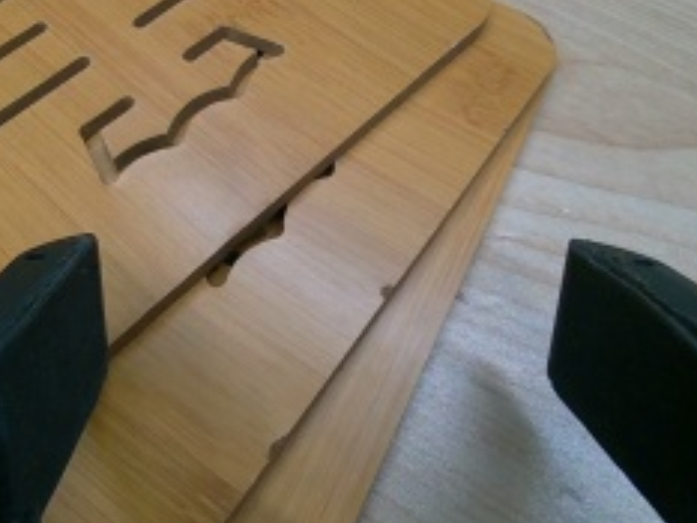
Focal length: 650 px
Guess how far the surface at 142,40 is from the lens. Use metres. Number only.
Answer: 0.138
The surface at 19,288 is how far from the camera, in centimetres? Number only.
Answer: 7.2
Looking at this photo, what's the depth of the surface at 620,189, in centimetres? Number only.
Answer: 13.9
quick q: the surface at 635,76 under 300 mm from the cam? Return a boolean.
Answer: true
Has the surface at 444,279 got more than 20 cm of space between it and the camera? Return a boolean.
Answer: false
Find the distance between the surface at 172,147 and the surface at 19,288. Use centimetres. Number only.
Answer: 5.9
